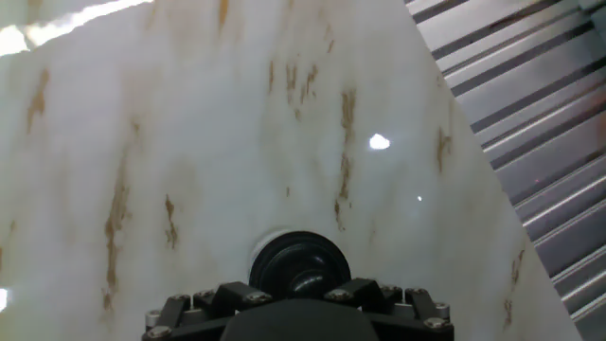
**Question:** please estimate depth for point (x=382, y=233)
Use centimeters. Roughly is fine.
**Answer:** 39 centimeters

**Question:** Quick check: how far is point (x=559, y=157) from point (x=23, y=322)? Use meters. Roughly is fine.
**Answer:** 0.50 meters

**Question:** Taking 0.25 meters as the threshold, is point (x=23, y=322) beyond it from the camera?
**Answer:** yes

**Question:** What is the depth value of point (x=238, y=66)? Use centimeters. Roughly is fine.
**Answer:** 38 centimeters

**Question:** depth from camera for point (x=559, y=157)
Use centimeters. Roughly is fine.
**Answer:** 41 centimeters

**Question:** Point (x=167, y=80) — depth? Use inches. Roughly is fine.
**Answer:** 15 inches

